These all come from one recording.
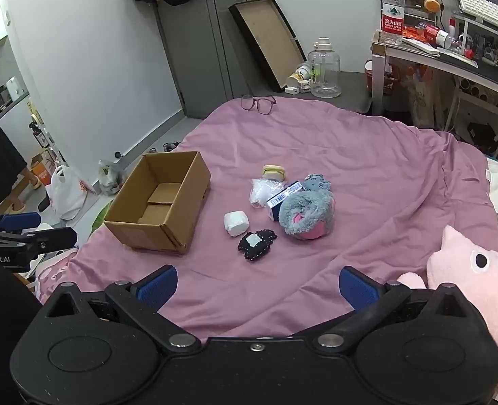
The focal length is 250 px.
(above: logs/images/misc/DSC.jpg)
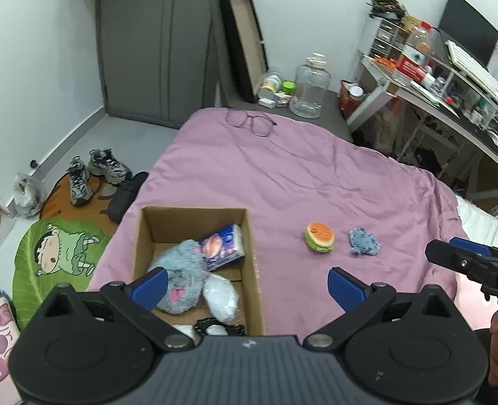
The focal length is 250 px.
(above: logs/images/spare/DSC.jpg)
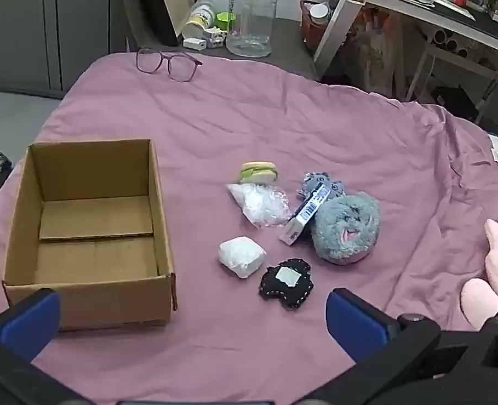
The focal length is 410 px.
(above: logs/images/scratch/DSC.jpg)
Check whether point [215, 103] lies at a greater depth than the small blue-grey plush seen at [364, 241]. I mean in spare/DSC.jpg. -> Yes
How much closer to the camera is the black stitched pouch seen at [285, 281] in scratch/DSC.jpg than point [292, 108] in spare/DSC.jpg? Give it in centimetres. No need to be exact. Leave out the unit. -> 37
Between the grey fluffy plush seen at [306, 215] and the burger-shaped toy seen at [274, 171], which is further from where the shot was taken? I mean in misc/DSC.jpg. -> burger-shaped toy
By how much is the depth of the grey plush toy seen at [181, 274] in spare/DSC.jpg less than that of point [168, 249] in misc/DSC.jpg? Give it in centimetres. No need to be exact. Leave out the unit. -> 16
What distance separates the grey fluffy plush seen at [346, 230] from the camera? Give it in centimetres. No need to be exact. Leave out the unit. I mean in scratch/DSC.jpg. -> 48
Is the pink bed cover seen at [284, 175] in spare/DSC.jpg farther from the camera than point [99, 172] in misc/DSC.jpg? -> No
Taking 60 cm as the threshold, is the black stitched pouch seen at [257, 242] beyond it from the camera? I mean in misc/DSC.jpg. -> No
